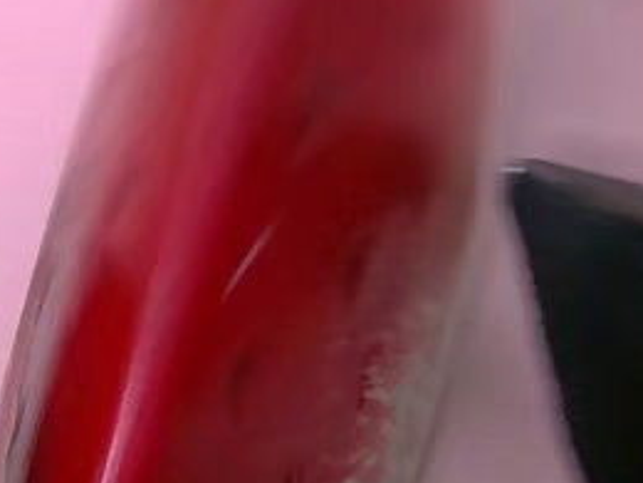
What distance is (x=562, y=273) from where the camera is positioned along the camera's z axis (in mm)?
95

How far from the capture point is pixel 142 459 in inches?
2.89

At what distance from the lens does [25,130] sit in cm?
13.4

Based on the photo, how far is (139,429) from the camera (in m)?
0.074

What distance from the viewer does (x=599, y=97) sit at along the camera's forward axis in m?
0.136

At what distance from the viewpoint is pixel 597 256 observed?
0.090 metres

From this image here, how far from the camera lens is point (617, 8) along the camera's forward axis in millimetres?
139
